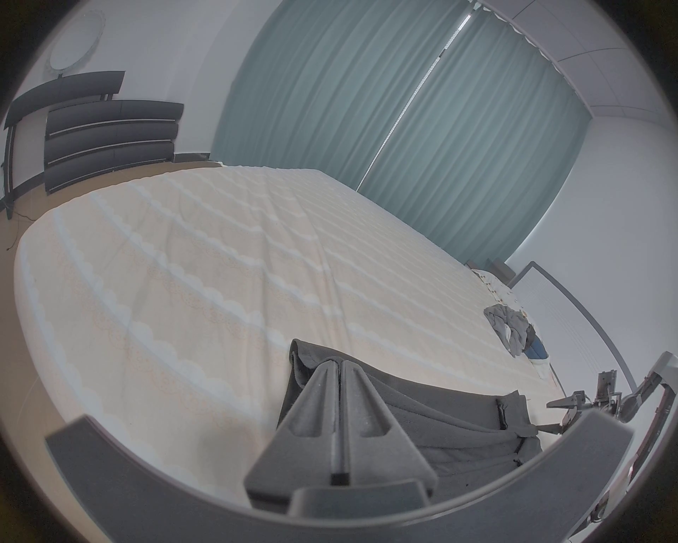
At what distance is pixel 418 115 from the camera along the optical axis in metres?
1.11

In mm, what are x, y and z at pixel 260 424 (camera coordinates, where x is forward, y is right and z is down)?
(112, -61, 120)

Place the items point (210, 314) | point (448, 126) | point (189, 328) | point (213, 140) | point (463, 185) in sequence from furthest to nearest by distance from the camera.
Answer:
point (213, 140), point (463, 185), point (448, 126), point (210, 314), point (189, 328)

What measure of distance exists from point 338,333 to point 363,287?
0.13 meters

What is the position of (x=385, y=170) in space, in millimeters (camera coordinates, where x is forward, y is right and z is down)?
(1386, 395, -846)

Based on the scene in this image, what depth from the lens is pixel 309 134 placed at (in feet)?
4.47

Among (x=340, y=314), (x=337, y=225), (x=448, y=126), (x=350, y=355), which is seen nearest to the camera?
(x=350, y=355)

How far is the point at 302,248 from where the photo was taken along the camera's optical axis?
1.071ft

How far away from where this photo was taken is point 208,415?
0.10m

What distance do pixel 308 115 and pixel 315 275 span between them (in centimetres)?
169.9

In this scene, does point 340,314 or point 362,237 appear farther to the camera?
point 362,237

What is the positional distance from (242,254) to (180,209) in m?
0.15

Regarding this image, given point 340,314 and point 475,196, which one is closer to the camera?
point 340,314

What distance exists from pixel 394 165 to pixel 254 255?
151.6cm

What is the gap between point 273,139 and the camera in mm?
1444

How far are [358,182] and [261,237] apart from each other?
55.93 inches

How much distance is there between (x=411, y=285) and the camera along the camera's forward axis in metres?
0.45

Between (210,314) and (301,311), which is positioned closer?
(210,314)

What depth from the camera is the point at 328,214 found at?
1.756 ft

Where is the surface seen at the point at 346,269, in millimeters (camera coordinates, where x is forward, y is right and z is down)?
(350, 17, -4)

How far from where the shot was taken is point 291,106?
4.133 ft

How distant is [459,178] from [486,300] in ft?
3.47

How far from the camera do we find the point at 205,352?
0.13 m
